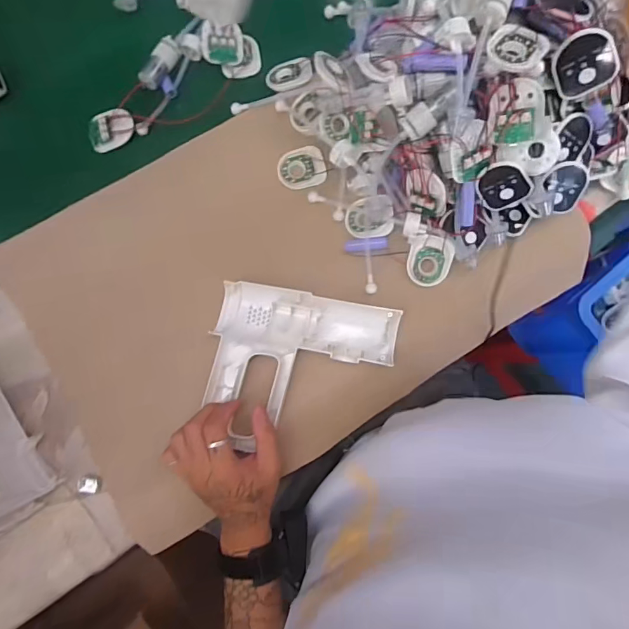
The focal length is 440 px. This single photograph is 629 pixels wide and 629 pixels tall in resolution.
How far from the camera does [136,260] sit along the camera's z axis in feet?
1.53

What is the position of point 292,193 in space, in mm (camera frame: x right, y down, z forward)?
(-28, -156, 572)

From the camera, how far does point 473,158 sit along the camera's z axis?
44.9 cm

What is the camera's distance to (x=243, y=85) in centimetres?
54.7

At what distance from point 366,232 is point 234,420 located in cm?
26.7

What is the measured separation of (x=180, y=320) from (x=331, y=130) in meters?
0.28

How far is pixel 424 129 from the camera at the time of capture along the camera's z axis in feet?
1.41

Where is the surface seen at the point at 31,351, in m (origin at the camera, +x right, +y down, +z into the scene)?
(-0.338, 0.044, 0.529)

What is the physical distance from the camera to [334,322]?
0.52m

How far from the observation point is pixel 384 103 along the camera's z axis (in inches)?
17.74

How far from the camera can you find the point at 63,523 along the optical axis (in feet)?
1.65

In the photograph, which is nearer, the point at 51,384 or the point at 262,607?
the point at 262,607

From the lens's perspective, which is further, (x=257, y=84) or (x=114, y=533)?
(x=257, y=84)

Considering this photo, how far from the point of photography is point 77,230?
454mm

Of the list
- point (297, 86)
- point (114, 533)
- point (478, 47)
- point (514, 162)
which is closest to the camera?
point (478, 47)

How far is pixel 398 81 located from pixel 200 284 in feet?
0.97

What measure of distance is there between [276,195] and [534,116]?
297 mm

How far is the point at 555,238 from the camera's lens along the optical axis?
526 millimetres

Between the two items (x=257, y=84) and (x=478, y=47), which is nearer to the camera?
(x=478, y=47)

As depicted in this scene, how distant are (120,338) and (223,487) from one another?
0.21 meters

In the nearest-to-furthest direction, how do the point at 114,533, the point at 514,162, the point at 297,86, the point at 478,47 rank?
the point at 478,47 < the point at 514,162 < the point at 114,533 < the point at 297,86

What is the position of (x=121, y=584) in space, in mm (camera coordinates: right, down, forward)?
(-308, 429, 706)

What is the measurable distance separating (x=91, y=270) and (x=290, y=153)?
0.873 feet
